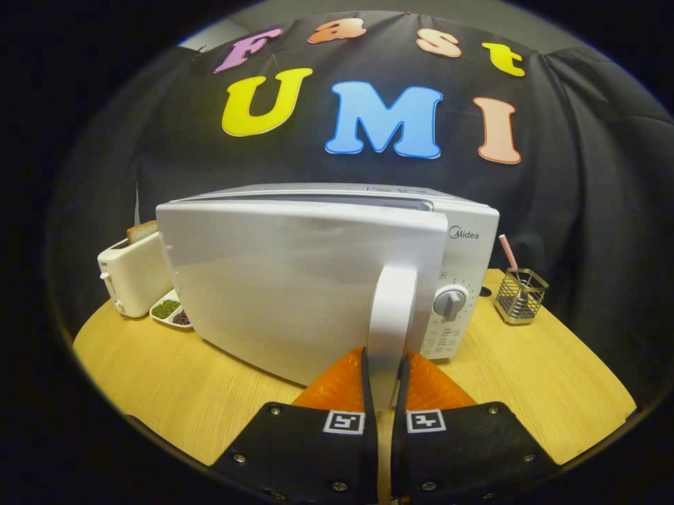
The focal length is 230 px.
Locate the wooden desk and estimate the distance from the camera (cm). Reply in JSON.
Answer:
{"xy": [547, 386], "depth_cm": 16.3}

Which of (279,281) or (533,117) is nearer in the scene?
(279,281)

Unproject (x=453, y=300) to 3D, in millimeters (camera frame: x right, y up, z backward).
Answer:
(116, -56, -204)

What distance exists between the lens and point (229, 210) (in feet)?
0.457

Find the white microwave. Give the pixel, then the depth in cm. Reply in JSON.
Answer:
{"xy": [323, 273], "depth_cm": 12.9}

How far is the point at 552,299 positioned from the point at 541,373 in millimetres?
563

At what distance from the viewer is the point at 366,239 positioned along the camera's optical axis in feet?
0.375

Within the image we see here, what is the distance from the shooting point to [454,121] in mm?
519

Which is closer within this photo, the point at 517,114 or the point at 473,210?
the point at 473,210

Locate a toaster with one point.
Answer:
(133, 277)

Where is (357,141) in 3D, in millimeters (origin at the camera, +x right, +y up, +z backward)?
(40, 359, -576)

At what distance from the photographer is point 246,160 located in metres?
0.619

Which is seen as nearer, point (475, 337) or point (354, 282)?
point (354, 282)

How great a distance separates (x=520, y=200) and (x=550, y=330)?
50.1 centimetres

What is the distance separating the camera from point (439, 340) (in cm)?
23.7

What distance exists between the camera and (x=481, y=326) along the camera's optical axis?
32.8 cm

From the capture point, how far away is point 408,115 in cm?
53.2

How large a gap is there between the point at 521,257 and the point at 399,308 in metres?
0.743

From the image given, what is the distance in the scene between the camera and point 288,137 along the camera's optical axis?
1.934 ft

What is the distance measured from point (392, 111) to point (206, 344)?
2.501 feet
